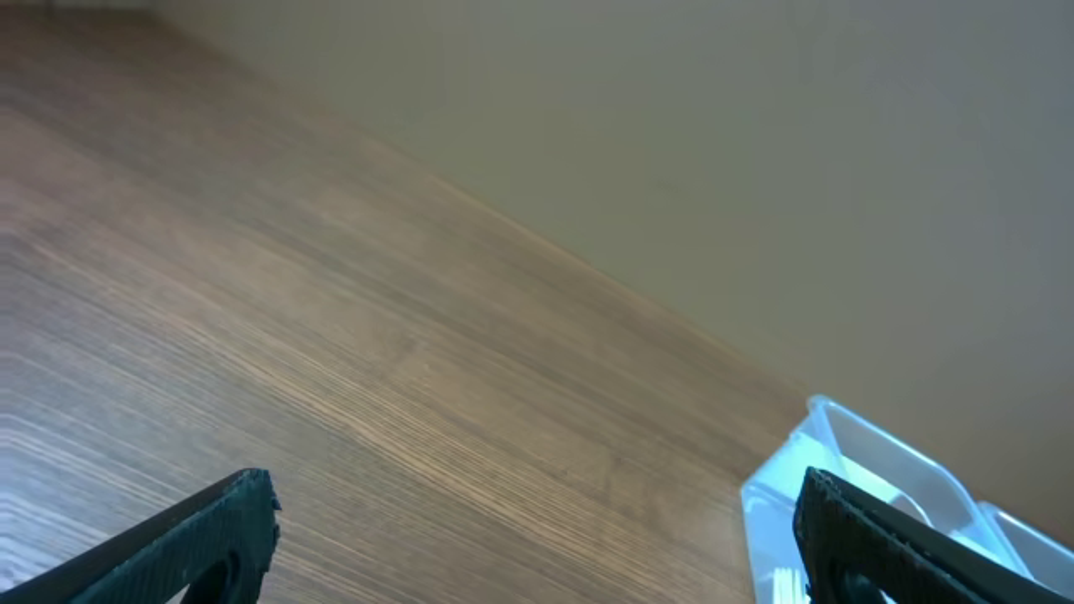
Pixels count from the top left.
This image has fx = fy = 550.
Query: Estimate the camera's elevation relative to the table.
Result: Approximately 24.4 centimetres
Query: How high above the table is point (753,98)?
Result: Approximately 23.6 centimetres
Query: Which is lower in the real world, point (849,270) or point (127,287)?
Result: Point (127,287)
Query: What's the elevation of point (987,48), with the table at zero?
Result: Approximately 36.5 centimetres
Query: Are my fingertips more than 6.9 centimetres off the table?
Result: Yes
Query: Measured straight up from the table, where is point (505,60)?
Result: Approximately 14.6 centimetres
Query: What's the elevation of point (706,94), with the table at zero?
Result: Approximately 21.8 centimetres
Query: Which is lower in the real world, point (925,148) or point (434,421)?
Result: Point (434,421)
